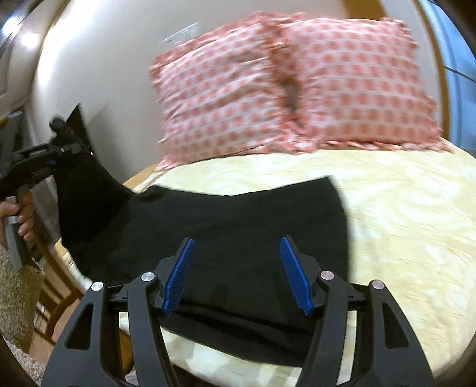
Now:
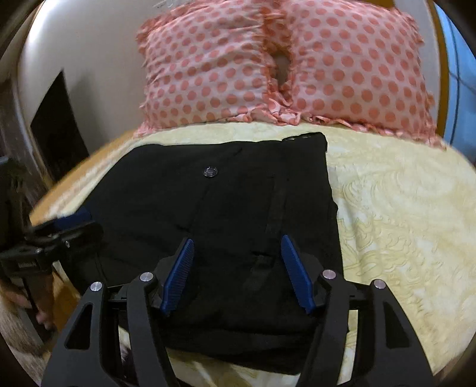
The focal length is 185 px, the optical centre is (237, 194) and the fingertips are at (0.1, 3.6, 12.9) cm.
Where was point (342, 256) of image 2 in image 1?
[356, 268]
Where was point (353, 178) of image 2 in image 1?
[364, 198]
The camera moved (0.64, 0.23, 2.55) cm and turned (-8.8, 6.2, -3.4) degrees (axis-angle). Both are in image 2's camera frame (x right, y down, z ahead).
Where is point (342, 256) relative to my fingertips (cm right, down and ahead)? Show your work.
In image 1: (356, 268)
Lens distortion: too large to triangulate
Depth by eye ~ 11.7 cm
Right of the camera ~ 8.0 cm
Down from the camera ~ 4.7 cm
Offset = (right, down, depth) - fingertips = (8.0, 4.7, 11.7) - (0.1, 3.6, 12.9) = (7.9, 1.1, -1.2) cm
Between the fingers? no
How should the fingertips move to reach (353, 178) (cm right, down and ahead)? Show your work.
In image 1: (364, 198)
Lens distortion: too large to triangulate
Depth by eye ~ 18.6 cm
Right of the camera ~ 13.7 cm
Down from the camera ~ -1.8 cm
Offset = (right, down, depth) - fingertips = (13.7, -1.8, 18.6) - (0.1, 3.6, 12.9) = (13.6, -5.4, 5.7) cm
Between the fingers? no
